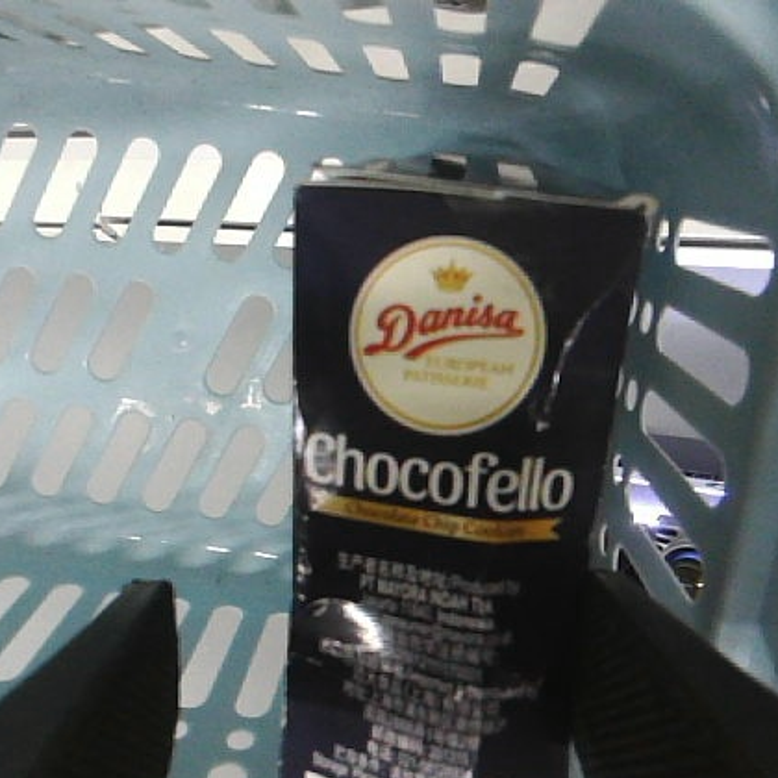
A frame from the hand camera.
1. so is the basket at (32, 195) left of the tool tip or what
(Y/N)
Y.
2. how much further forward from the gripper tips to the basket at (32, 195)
About 0.167 m.
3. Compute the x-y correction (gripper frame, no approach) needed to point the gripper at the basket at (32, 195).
Left by 0.094 m, up by 0.035 m.
